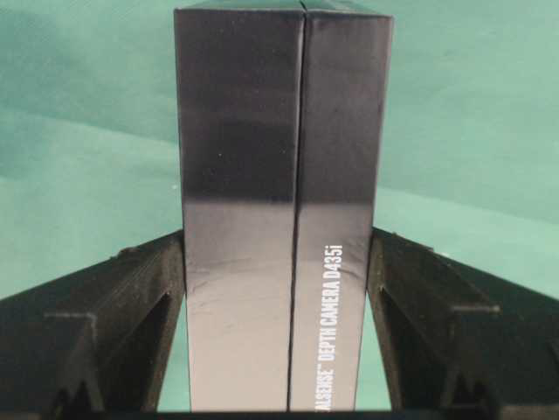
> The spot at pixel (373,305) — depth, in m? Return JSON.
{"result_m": 0.147}
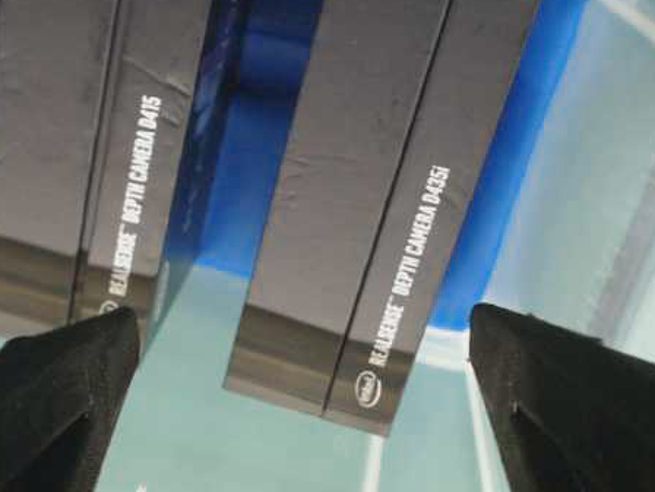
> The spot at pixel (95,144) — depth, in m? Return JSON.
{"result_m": 0.258}
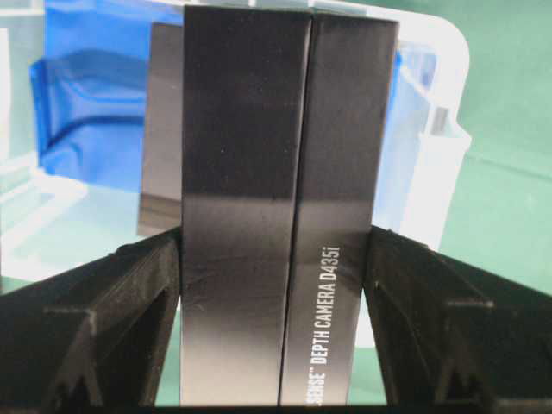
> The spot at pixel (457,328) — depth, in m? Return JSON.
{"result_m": 0.088}
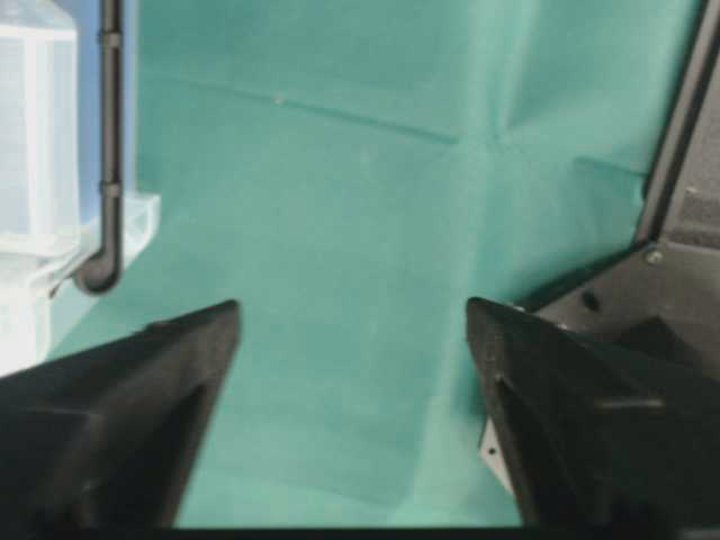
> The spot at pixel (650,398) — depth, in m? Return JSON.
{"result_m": 0.092}
